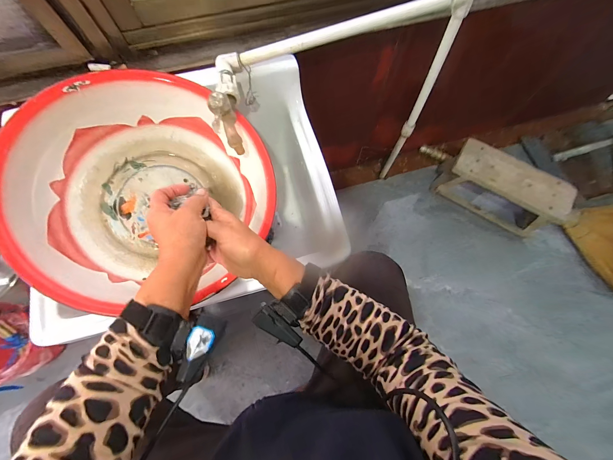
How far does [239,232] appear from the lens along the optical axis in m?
0.342

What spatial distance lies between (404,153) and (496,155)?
30.5 centimetres

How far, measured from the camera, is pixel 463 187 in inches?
42.17

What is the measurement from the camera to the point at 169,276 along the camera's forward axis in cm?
29.1

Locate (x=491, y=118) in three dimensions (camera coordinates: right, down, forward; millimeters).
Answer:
(848, -510, 1246)

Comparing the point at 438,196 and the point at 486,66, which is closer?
the point at 438,196

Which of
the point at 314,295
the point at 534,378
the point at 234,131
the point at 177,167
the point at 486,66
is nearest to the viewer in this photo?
the point at 314,295

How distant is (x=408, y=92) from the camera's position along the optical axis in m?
0.794

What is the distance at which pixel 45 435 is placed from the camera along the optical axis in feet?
0.676

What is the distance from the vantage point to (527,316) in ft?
2.813

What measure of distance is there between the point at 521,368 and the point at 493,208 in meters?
0.556

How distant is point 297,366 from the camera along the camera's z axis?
808 millimetres

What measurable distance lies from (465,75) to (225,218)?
159.8 centimetres

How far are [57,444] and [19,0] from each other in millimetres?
570

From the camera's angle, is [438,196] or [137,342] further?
[438,196]

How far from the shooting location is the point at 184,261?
0.303 m

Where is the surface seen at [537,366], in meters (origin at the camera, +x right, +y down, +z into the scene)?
(0.710, 0.418, 0.832)

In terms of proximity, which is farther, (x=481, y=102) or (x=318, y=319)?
(x=481, y=102)

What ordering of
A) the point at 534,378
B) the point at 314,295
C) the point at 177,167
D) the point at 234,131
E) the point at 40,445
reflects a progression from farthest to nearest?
the point at 534,378 → the point at 177,167 → the point at 234,131 → the point at 314,295 → the point at 40,445

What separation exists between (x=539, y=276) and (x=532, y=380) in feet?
1.055

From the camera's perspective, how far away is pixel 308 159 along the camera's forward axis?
1.742ft

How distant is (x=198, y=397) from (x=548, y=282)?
115.3cm

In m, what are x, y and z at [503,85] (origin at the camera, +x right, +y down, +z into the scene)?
(0.839, -0.614, 1.156)
